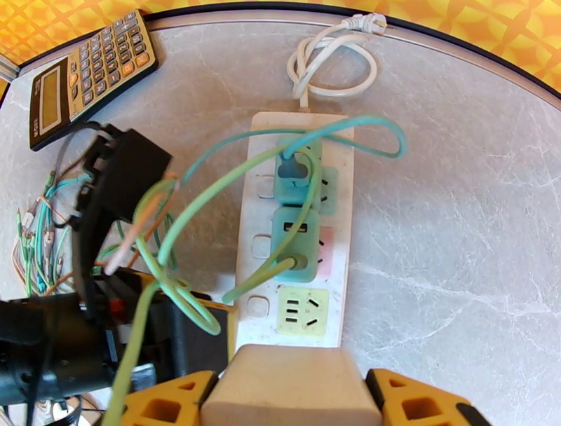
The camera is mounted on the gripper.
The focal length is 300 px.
Along the camera's viewing axis, the gold keypad seen at column 92, row 73 is 247 mm out.
Of the pair the cream rounded block seen at column 290, row 382 and the spot at pixel column 514, row 200, the one farther out is the spot at pixel column 514, row 200.
The camera sees the spot at pixel column 179, row 335 at a depth of 134 mm.
The camera sees the spot at pixel column 246, row 233 at a depth of 207 mm.
Measured from the camera, the farther of the empty yellow-green socket seen at column 305, row 312 and the spot at pixel column 397, row 174 is the spot at pixel column 397, row 174.
The depth of the spot at pixel column 412, row 347 exceeds that of the spot at pixel column 135, row 188 by 90 mm.
The distance from the camera to the spot at pixel column 137, row 74 is 247 mm.
The 3D distance between the gold keypad seen at column 92, row 73 and the empty yellow-green socket seen at column 305, row 312 comes to 346 mm.
